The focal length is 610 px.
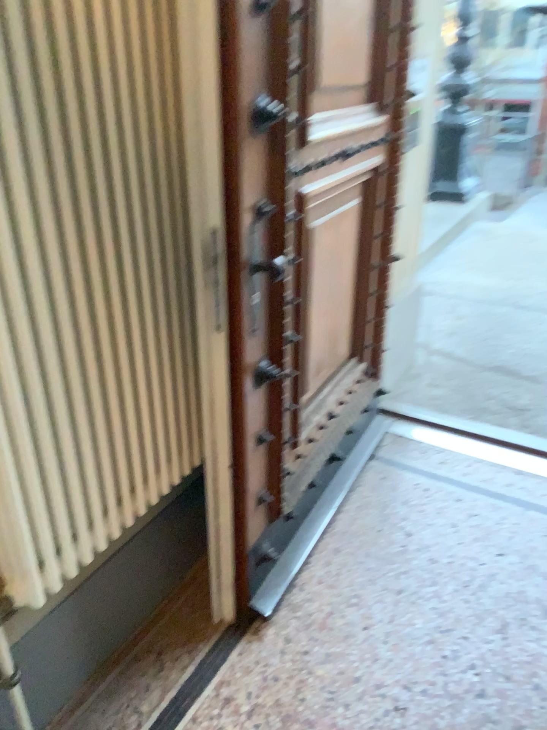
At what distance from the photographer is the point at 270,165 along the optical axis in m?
1.24

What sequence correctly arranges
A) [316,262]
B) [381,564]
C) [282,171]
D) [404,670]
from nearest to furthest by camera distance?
[282,171], [404,670], [316,262], [381,564]

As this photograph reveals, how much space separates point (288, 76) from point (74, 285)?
0.59 meters

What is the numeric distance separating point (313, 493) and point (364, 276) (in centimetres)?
89

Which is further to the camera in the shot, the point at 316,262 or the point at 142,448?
the point at 316,262

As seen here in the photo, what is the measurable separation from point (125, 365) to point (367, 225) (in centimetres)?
134

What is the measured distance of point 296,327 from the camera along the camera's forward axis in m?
1.78

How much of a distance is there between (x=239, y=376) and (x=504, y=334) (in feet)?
9.05

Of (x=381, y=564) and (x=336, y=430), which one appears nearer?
(x=381, y=564)

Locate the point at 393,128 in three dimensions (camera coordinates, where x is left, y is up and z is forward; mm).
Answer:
(-518, 980, 2594)

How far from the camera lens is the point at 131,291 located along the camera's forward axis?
1.30m

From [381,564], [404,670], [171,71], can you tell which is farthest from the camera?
[381,564]

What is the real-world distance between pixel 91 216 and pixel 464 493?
1.75 metres

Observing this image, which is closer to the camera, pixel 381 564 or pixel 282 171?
pixel 282 171

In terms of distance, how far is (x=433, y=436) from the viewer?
267 cm

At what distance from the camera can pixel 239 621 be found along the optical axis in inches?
68.5

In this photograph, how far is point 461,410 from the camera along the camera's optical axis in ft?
9.45

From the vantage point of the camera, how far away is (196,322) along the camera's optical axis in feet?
4.41

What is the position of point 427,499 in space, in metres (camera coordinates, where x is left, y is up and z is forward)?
(-0.58, -0.53, 2.27)

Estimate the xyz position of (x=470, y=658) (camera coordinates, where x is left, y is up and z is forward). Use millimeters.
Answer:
(-537, -818, 1642)

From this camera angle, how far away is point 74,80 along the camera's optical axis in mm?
1054

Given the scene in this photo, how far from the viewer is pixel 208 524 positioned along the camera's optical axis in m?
1.58

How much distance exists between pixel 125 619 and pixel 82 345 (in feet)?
2.97
